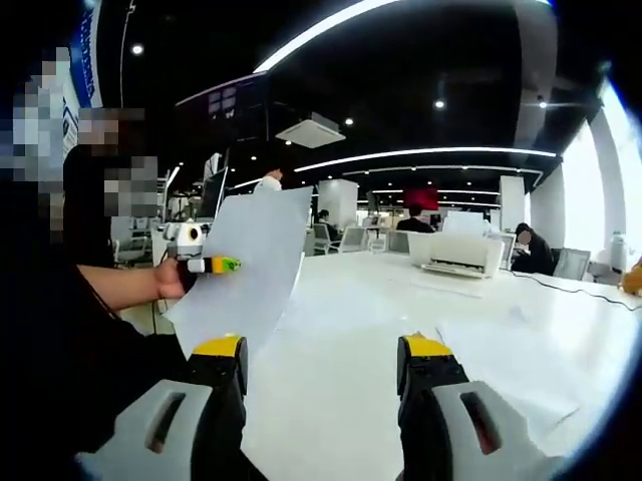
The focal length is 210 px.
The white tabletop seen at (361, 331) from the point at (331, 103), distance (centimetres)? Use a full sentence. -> A straight line from the white tabletop seen at (361, 331) to the point at (331, 103) would be 341.4 centimetres long.
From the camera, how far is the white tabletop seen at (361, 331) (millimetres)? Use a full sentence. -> In this image, the depth of the white tabletop seen at (361, 331) is roughly 298 millimetres.
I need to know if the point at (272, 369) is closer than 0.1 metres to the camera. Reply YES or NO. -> NO
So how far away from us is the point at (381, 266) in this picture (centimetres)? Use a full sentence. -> Along the camera's viewing axis, the point at (381, 266) is 83.5 centimetres out.
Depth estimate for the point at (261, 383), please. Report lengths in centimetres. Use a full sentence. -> The range from the camera to the point at (261, 383) is 17.0 centimetres.
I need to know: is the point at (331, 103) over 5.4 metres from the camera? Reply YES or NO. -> NO
